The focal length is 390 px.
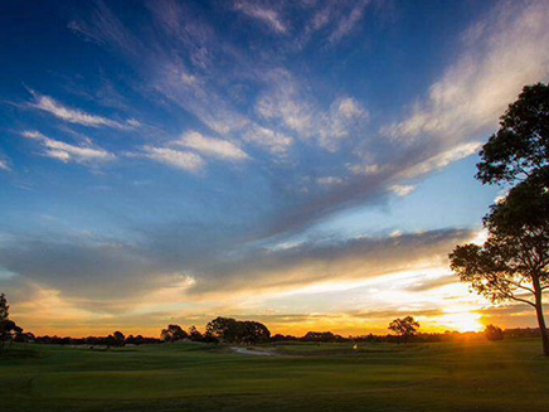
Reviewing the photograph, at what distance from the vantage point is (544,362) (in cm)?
4114

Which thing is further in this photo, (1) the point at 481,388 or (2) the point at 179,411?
(1) the point at 481,388

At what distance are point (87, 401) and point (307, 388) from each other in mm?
14395

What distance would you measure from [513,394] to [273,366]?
118 feet

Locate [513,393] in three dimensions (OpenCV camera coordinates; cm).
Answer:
(1395, 1098, 2267)

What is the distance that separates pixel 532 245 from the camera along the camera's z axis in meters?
49.4

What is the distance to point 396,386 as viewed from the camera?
28046mm

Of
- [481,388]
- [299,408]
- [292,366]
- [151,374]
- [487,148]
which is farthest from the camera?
[292,366]

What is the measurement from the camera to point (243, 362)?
202 feet

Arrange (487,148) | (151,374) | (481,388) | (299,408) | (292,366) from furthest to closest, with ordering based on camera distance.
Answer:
(292,366), (151,374), (487,148), (481,388), (299,408)

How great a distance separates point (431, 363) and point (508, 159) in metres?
30.2

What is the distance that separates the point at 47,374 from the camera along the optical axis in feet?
141

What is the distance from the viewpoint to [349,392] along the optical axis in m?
24.1

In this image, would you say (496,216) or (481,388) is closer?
(481,388)

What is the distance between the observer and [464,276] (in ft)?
189

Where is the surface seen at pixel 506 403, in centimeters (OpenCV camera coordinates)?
(1133, 965, 1891)

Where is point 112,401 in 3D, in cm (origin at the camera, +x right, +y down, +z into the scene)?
(-997, 1207, 2419)

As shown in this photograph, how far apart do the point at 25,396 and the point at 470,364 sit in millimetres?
43025

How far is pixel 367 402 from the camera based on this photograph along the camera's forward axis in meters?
19.8

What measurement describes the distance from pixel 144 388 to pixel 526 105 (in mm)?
37262

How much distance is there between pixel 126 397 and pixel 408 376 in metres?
23.8

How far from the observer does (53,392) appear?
29.7 metres

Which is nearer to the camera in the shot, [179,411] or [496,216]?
[179,411]
